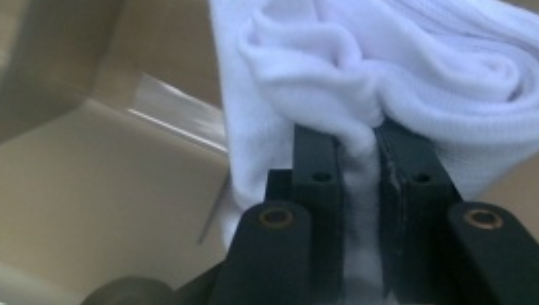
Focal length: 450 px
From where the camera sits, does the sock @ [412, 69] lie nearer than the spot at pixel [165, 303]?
no

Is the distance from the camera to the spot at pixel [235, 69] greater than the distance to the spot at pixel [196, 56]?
no

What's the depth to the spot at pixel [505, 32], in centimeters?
Approximately 8.6 cm.

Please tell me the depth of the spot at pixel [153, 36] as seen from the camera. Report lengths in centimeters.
Roughly 15.7 cm.

